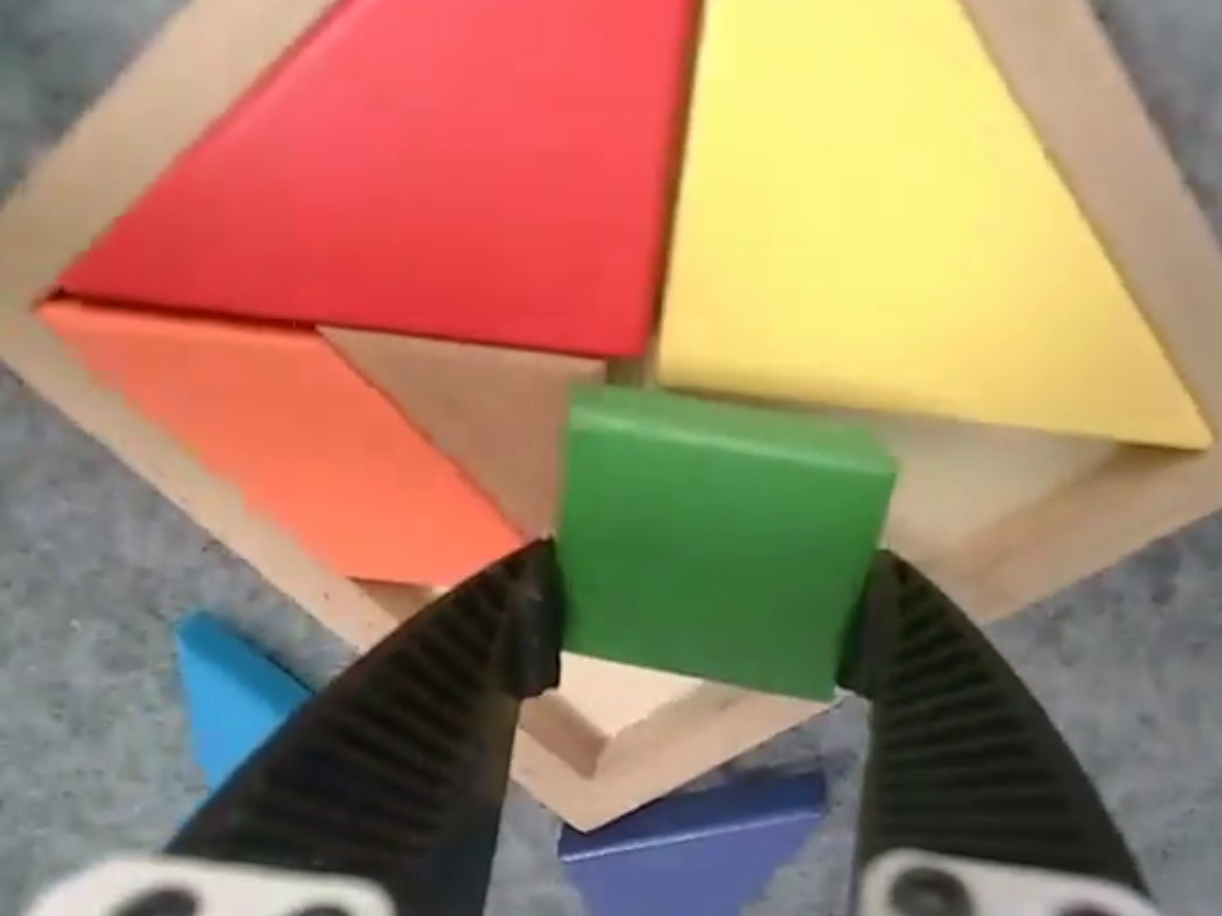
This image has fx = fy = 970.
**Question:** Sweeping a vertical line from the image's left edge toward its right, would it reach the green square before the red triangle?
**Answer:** no

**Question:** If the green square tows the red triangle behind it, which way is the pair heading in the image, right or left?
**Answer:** right

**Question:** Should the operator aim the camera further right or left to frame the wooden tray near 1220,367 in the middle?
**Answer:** right

